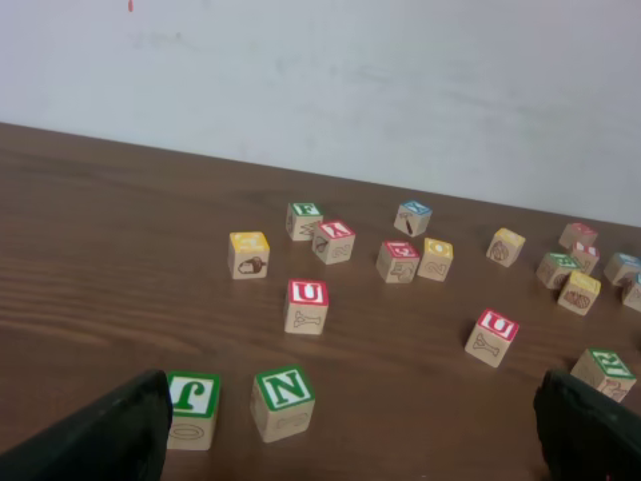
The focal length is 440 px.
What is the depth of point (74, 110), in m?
0.549
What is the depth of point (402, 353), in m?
0.349
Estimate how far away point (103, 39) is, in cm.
51.1
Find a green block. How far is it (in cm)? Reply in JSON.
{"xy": [194, 386], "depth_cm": 24.7}
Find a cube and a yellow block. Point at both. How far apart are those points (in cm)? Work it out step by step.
Cube: at (494, 332), depth ≈ 34.7 cm
Yellow block: at (437, 247), depth ≈ 44.4 cm
Offset in the image plane ≈ 7.1 cm
Depth offset = 44.4 − 34.7 = 9.7 cm
Straight-line distance = √(offset in the image plane² + depth offset²) = √(7.1² + 9.7²) = 12.0 cm
